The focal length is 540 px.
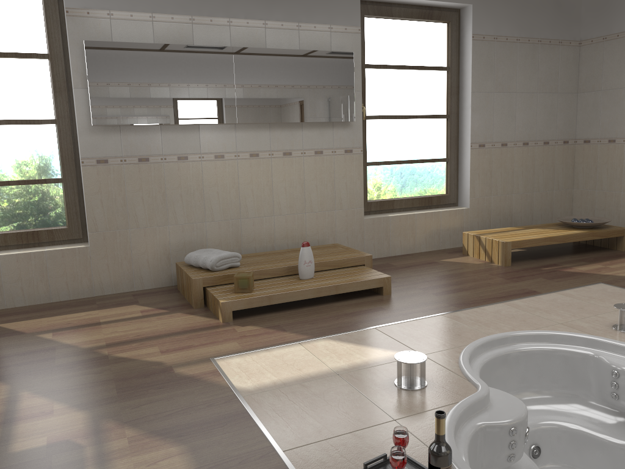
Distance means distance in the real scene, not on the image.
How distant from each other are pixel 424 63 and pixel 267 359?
3729mm

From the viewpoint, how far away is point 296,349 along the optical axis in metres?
3.00

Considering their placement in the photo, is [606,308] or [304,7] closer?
[606,308]

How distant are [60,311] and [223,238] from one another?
4.49 feet

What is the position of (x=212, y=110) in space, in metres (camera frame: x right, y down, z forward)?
(-0.80, -0.99, 4.32)

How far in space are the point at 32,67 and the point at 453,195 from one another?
4.05 meters

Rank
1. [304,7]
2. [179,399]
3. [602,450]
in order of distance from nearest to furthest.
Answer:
[179,399] → [602,450] → [304,7]

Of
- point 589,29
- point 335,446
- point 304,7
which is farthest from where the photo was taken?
point 589,29

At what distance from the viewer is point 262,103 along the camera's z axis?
14.7 feet

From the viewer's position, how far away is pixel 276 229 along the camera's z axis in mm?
4778

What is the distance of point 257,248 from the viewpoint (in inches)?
186

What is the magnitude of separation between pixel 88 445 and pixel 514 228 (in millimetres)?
4477

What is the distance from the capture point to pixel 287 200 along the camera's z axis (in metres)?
4.78

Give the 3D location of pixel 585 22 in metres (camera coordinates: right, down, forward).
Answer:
(2.97, -2.30, 5.89)

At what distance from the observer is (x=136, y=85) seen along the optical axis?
406 centimetres

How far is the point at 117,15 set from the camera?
4.01m

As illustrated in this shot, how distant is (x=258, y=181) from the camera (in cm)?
465

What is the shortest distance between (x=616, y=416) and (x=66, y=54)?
14.2 feet

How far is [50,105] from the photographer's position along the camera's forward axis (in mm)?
4079

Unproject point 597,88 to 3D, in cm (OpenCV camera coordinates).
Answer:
(307, -157, 585)

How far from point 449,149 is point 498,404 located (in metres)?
3.68

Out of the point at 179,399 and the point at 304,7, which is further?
the point at 304,7

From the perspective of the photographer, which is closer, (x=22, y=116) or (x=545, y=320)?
(x=545, y=320)
